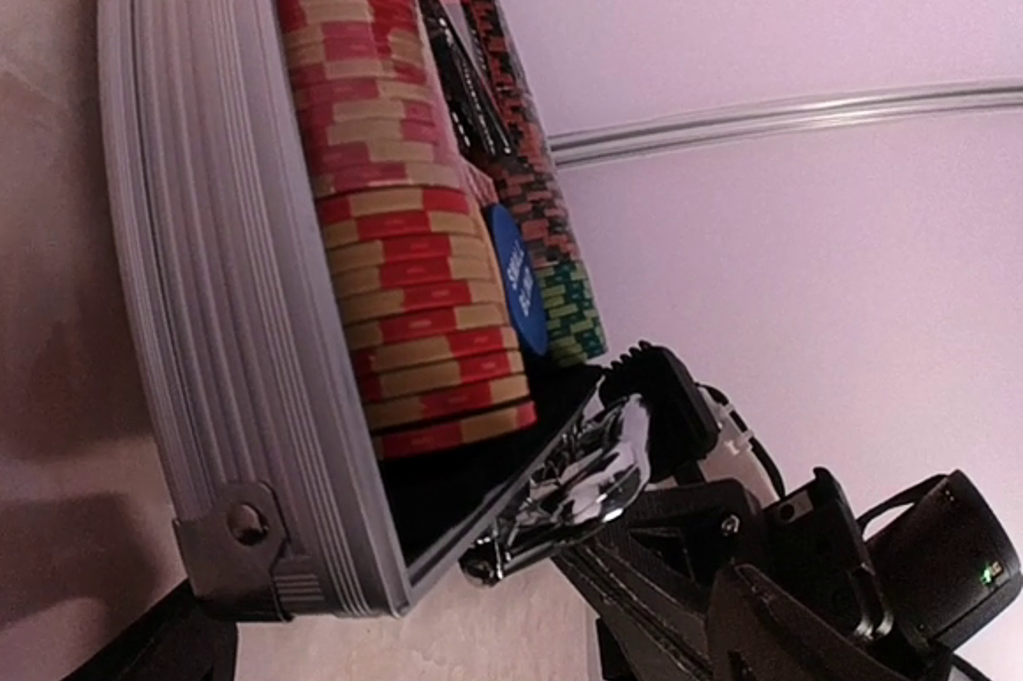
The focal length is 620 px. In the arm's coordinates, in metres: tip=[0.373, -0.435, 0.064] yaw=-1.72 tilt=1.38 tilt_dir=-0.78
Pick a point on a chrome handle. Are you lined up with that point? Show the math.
Chrome handle: pixel (573, 488)
Going straight down, the gripper lands at: (210, 597)
Offset right in the picture ≈ 0.024 m
Offset up in the picture ≈ 0.023 m
Picture right, in the arm's axes = (cos(yaw), sin(yaw)) = (cos(-1.72), sin(-1.72)) = (-0.149, -0.989)
Picture up, in the arm's axes = (-sin(yaw), cos(yaw)) = (0.989, -0.149)
Move = offset right × picture right + offset up × picture up = 0.024 × (-0.149, -0.989) + 0.023 × (0.989, -0.149) = (0.019, -0.027) m
New position = tip + move = (0.373, -0.435) + (0.019, -0.027) = (0.392, -0.462) m
Length of the move = √(0.019² + (-0.027)²) = 0.033 m
Lined up (within 0.02 m)? 0.033 ≥ 0.02, so no
